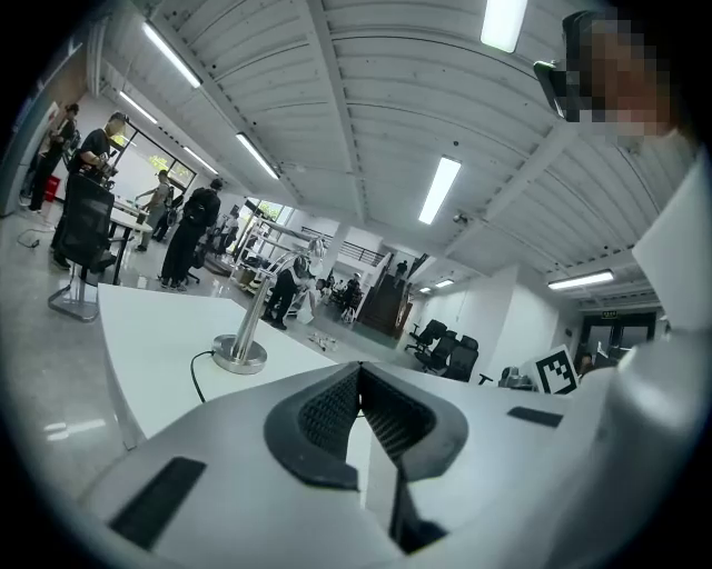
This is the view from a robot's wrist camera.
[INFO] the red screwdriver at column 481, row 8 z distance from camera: can't see any red screwdriver
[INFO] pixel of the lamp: column 241, row 355
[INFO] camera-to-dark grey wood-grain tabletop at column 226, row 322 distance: no dark grey wood-grain tabletop in view
